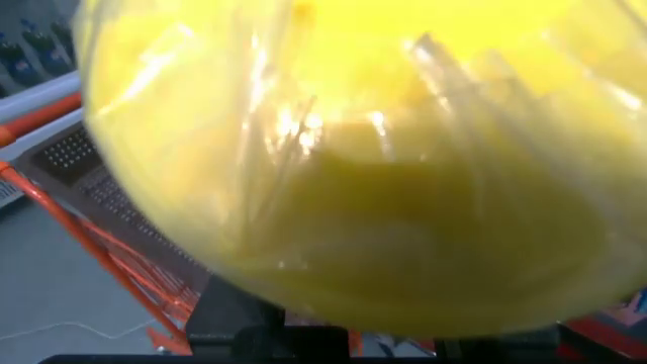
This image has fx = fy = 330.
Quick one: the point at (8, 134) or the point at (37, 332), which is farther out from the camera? The point at (37, 332)
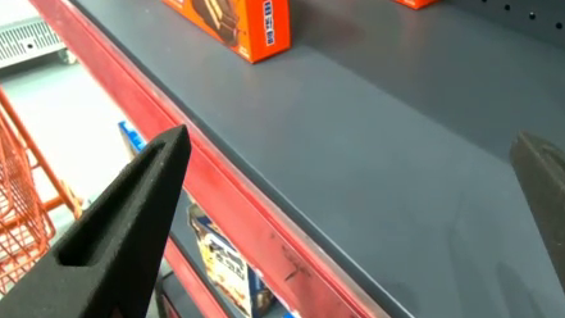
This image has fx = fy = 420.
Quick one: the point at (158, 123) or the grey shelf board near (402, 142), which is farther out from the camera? The point at (158, 123)
